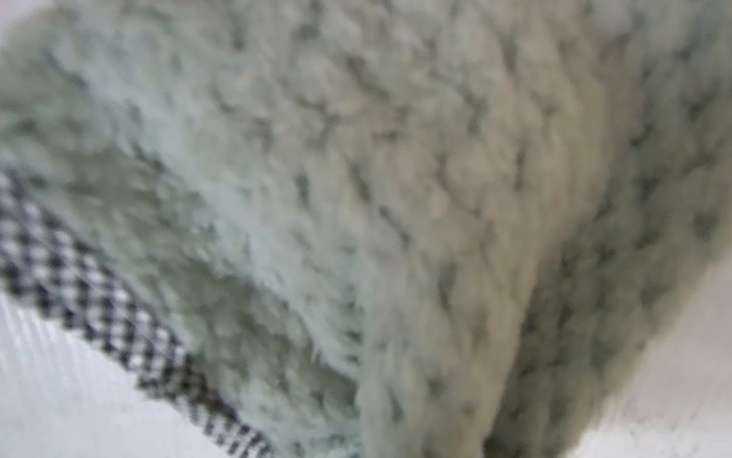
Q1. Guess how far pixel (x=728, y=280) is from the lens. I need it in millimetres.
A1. Roughly 71 mm from the viewpoint.

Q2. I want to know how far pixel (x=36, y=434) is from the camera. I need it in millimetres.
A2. It's 115 mm away.

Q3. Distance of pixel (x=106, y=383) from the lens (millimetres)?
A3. 104 mm, roughly.

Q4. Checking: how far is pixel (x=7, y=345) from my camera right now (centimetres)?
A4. About 10 cm from the camera.

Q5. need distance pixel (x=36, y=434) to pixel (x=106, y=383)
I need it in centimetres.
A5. They're about 3 cm apart.

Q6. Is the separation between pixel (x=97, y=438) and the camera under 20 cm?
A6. Yes

